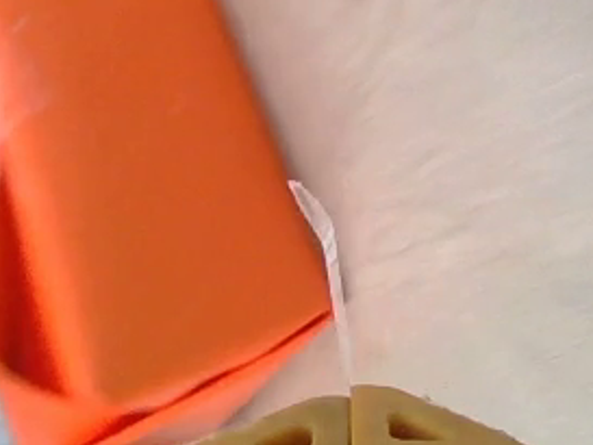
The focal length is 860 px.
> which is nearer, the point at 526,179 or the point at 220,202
That would be the point at 526,179.
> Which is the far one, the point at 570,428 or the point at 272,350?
The point at 272,350 is the farther one.
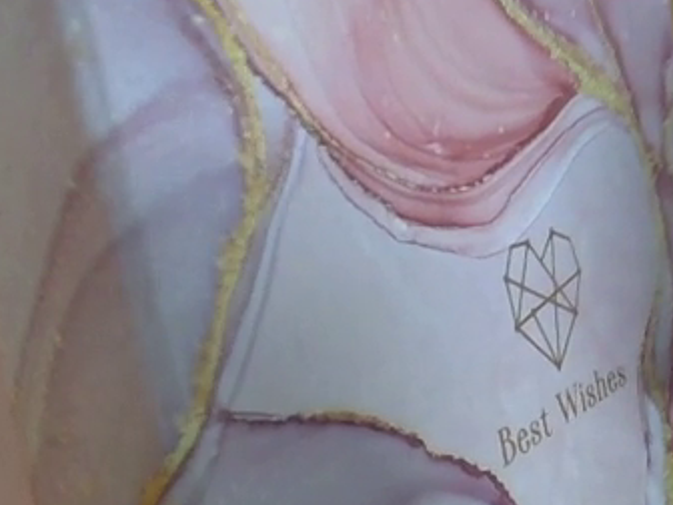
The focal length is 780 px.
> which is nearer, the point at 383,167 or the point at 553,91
That would be the point at 383,167.
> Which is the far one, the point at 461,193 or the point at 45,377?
The point at 461,193 is the farther one.
